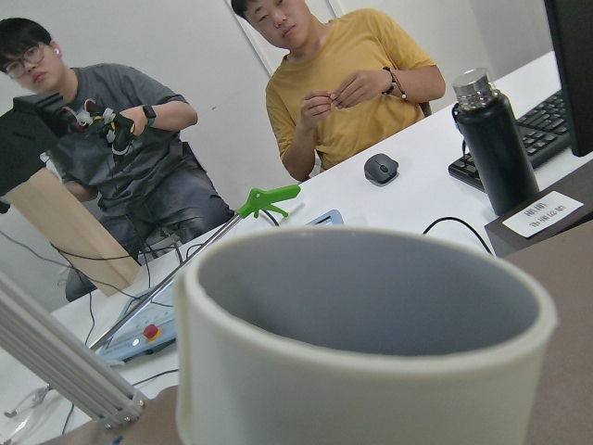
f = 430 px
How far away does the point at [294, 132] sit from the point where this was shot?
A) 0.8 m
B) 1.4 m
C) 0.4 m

B)

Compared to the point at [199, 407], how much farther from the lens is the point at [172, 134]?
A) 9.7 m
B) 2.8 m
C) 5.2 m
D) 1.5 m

D)

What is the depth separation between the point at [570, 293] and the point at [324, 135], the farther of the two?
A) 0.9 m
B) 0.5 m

A)

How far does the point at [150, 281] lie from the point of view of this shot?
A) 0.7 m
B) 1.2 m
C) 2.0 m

B)

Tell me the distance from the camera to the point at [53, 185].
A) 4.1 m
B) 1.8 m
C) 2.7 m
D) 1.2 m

D)

